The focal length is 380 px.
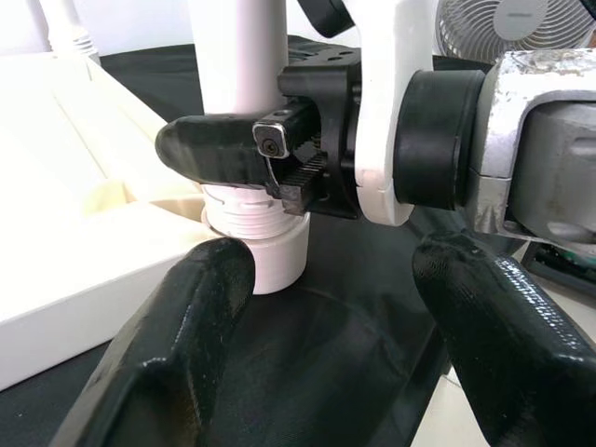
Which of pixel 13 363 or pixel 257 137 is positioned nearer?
pixel 257 137

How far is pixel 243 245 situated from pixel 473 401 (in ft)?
0.20

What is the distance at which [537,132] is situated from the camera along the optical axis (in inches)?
3.55

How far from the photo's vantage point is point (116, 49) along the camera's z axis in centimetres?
54.7

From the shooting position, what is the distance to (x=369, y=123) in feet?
0.36

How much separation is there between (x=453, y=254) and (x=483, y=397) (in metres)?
0.03

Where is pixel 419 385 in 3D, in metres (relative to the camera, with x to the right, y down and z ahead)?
(0.051, 0.071, 0.164)

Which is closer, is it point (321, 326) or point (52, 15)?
point (321, 326)

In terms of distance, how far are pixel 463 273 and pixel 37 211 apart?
10.20 inches

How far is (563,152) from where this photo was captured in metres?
0.09

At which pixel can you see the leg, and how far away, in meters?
[237, 55], 0.138 meters

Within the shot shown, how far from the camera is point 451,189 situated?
0.11 m

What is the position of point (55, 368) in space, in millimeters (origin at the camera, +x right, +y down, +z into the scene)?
(-109, 64, 164)

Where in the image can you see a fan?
[530, 24]

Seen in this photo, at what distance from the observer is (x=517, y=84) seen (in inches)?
3.51

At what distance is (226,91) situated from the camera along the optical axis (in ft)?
0.48

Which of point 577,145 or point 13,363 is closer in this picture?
point 577,145

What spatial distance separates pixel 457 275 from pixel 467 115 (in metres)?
0.05

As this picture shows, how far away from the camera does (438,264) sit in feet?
0.28
